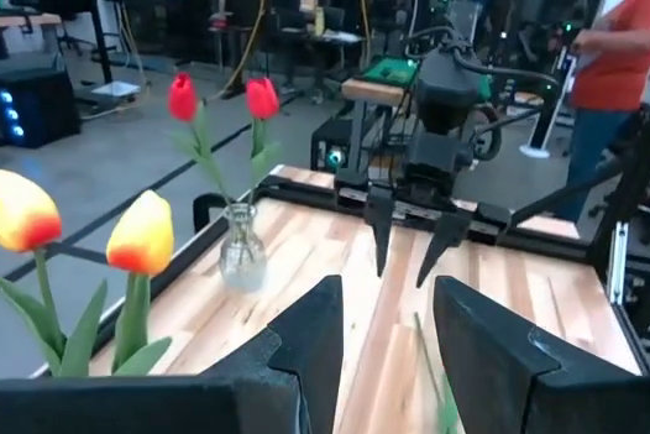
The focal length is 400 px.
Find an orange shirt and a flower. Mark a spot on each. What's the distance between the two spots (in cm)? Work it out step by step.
Orange shirt: pixel (611, 74), depth ≈ 190.3 cm
Flower: pixel (22, 215), depth ≈ 21.4 cm
Difference across the image ≈ 159.4 cm
Depth difference = 190.3 − 21.4 = 168.9 cm
Distance = √(difference across the image² + depth difference²) = √(159.4² + 168.9²) = 232.2 cm
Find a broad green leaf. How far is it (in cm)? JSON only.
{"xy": [29, 307], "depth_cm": 22.6}
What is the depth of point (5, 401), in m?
0.036
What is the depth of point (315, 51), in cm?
452.4
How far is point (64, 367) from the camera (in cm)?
23.5
